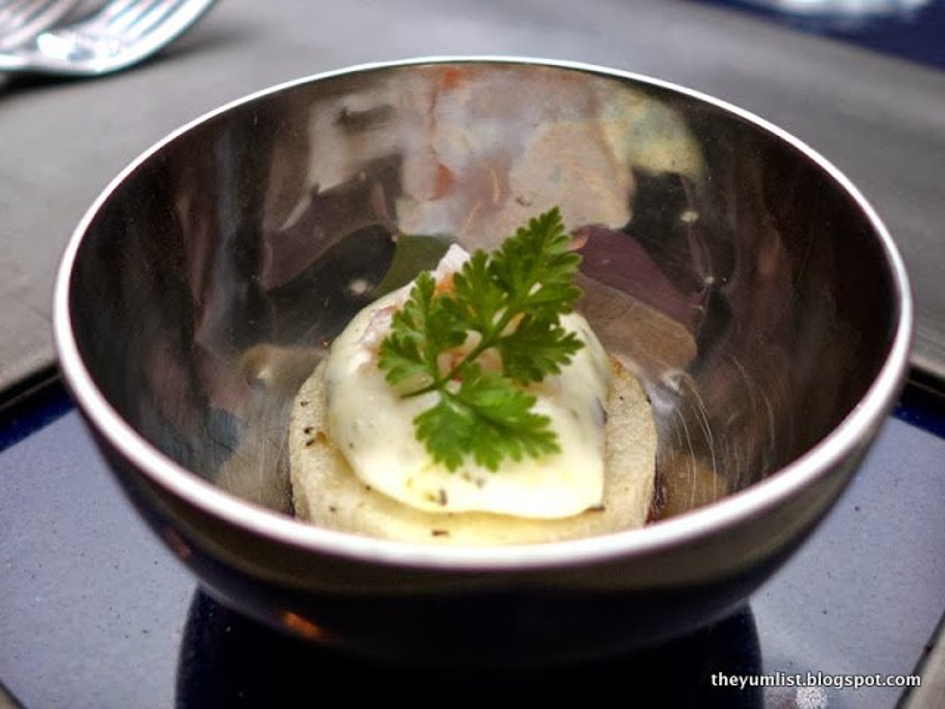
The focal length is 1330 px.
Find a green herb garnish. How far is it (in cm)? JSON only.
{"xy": [489, 322], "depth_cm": 18.2}
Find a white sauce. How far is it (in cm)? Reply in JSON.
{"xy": [468, 486], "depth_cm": 17.1}
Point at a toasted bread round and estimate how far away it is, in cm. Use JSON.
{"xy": [409, 523], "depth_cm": 17.3}
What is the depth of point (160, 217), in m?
0.192
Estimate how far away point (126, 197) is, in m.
0.183
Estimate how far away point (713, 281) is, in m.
0.216
